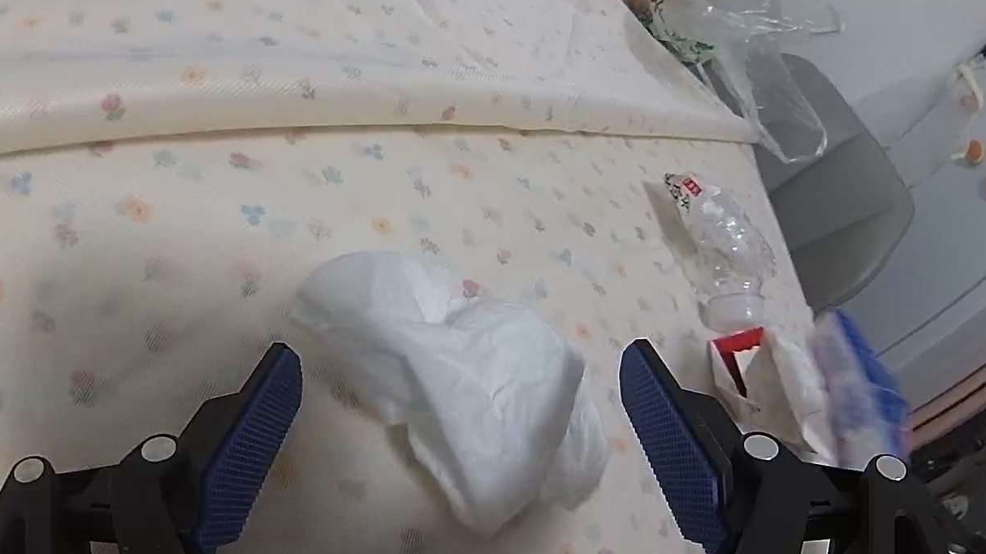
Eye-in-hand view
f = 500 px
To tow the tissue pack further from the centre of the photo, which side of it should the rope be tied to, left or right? right
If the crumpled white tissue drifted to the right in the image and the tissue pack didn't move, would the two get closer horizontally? yes
